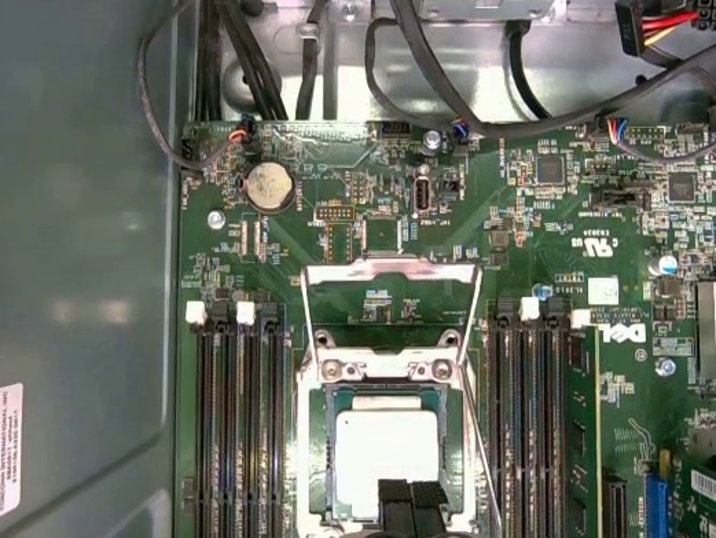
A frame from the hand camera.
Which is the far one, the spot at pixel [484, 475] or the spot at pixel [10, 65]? the spot at pixel [484, 475]
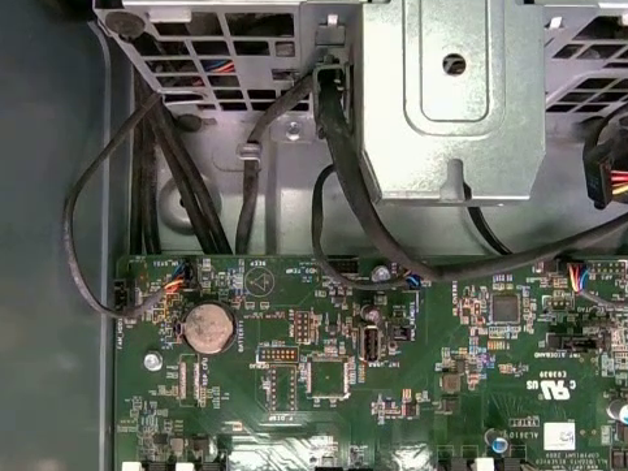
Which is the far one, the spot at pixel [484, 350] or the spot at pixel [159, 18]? the spot at pixel [484, 350]
